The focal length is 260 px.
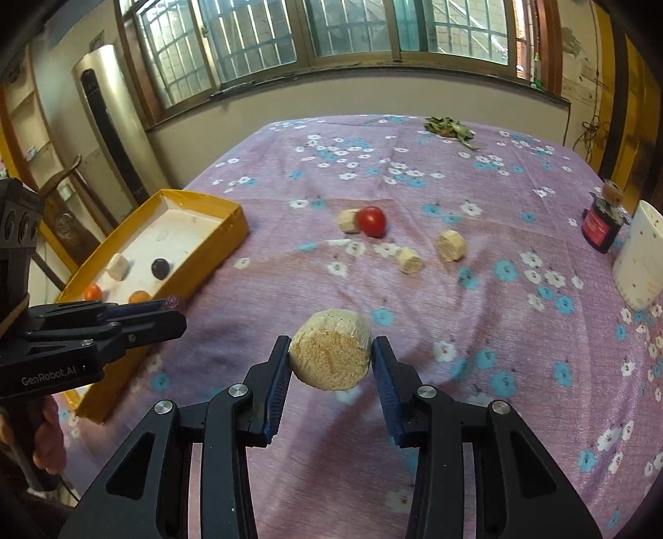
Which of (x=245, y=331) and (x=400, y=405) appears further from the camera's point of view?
(x=245, y=331)

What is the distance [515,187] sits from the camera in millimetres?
288

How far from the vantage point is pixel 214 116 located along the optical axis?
4.093 ft

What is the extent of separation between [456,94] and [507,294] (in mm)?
1156

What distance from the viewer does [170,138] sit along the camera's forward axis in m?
1.41

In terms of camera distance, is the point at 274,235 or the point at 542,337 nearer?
the point at 542,337

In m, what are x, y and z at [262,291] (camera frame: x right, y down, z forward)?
(-0.064, 0.014, 0.236)

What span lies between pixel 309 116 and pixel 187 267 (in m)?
1.24

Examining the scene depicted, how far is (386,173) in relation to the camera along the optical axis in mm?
343

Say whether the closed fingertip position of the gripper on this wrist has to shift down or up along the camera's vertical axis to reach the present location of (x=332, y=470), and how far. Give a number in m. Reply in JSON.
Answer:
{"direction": "down", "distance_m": 0.087}

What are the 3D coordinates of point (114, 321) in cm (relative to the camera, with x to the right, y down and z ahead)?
(-12.1, 2.5, 10.4)

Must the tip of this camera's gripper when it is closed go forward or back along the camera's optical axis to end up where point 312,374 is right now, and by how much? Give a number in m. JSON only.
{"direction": "back", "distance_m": 0.024}

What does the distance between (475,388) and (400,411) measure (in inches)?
4.59

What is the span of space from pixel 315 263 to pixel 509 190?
0.971ft

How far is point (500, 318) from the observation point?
175mm

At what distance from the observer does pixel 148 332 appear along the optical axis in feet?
0.37

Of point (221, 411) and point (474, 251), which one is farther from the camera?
point (474, 251)

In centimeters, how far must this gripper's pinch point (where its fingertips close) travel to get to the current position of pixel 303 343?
2.7

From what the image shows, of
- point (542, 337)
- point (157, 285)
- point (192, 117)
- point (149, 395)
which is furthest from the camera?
point (192, 117)

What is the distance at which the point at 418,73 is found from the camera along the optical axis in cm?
82.8

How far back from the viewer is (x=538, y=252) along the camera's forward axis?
20.8 centimetres

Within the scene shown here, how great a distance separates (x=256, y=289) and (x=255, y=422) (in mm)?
183

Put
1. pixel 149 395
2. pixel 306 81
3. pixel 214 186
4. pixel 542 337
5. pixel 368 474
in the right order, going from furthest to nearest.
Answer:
pixel 306 81 > pixel 214 186 > pixel 149 395 > pixel 542 337 > pixel 368 474

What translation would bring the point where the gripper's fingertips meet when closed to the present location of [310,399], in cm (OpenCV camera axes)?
(-1.4, 4.9, 3.5)

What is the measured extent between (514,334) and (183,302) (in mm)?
252

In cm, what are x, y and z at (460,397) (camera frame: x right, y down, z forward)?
(9.0, 8.3, 14.5)

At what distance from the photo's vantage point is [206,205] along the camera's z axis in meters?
0.32
